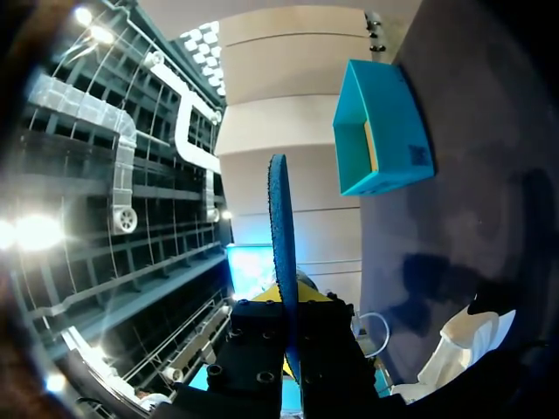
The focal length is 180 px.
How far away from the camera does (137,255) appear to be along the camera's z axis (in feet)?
11.222

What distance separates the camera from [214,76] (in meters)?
4.134

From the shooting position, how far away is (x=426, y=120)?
10.75 inches

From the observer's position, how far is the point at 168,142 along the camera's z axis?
13.678ft

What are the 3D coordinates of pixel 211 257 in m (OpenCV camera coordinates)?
(-2.995, 1.619, 6.313)

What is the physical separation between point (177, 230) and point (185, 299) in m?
2.227

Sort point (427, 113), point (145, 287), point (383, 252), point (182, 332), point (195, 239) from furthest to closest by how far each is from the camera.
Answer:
point (195, 239), point (182, 332), point (145, 287), point (383, 252), point (427, 113)

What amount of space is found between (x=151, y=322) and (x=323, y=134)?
5.455m

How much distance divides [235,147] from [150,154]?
3991 millimetres

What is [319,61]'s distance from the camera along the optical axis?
4.548 feet

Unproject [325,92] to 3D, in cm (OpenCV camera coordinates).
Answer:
(38.3, -138.6, 173.5)

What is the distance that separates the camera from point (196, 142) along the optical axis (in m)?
5.246

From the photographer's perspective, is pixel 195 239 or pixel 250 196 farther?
pixel 195 239

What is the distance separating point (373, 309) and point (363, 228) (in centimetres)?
38.6

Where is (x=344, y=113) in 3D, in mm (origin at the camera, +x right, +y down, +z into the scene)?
(189, -361, 569)

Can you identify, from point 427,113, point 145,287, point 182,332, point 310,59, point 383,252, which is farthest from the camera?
point 182,332

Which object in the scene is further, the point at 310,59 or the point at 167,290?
the point at 167,290

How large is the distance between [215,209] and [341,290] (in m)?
5.654

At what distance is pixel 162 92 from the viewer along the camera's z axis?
3.359 m

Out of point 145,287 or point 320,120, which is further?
point 145,287

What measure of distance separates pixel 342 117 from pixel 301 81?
4.858 ft

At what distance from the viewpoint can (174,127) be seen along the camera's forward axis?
159.02 inches

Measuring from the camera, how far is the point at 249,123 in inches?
66.54
